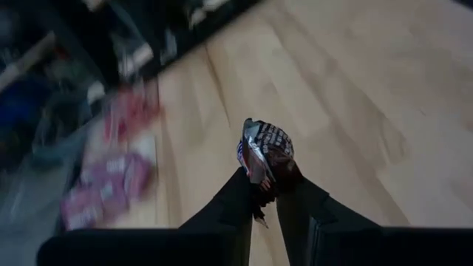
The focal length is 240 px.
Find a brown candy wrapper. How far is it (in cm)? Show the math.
Location: (264, 151)
Edges: (247, 175), (294, 161)
Size in pixels = √((294 - 247)² + (175 - 161)²) = 49 px
Physical size ≈ 1.9 cm
Depth = focal length × physical size / size in pixels = 240 × 1.9 / 49 = 9.3 cm
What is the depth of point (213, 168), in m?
0.361
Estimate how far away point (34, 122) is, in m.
2.153
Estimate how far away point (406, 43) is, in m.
0.301
